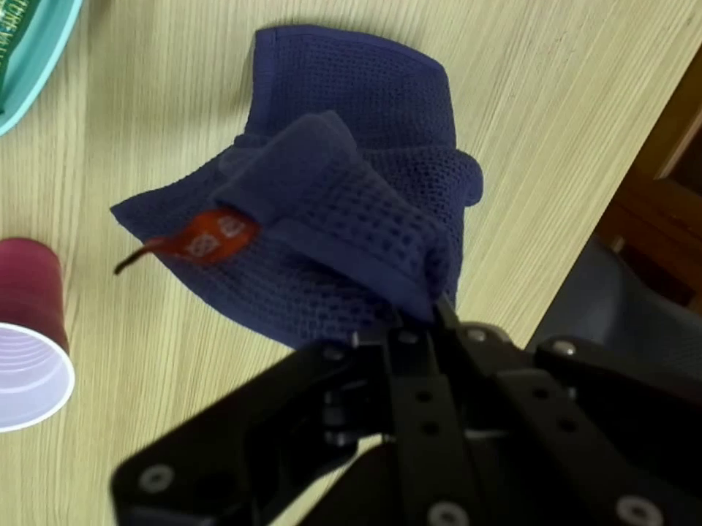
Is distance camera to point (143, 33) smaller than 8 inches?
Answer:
no
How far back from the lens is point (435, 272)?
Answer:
5.9 inches
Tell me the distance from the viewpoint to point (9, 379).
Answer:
13.9 inches
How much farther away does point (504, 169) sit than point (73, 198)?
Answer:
4.8 inches
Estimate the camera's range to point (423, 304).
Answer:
5.7 inches
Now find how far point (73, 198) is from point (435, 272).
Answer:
12.9 inches
